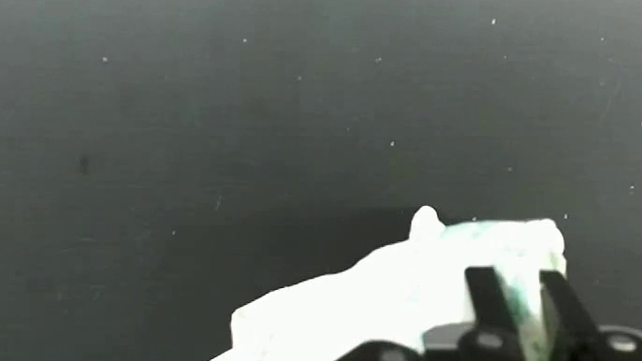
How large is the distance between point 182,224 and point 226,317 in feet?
0.188

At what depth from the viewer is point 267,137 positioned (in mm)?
340

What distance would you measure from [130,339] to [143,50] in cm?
15.9

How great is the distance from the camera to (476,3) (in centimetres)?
31.0

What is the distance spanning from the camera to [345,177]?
0.343 m

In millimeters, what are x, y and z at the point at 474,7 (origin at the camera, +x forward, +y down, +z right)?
(311, -78, 69)

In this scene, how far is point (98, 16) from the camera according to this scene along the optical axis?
33.0cm

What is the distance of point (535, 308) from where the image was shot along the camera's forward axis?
0.523 feet

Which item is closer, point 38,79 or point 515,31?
point 515,31

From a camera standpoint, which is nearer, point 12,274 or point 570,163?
point 570,163

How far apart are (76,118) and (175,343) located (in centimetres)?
13.0

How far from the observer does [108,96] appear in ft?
1.123

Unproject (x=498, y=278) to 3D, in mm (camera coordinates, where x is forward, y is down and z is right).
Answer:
(156, 23, 42)

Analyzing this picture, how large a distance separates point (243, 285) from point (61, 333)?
0.350 ft

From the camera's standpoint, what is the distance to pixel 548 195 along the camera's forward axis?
1.099ft

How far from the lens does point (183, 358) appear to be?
1.268ft

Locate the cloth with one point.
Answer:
(352, 318)

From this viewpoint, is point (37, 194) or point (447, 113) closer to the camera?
point (447, 113)
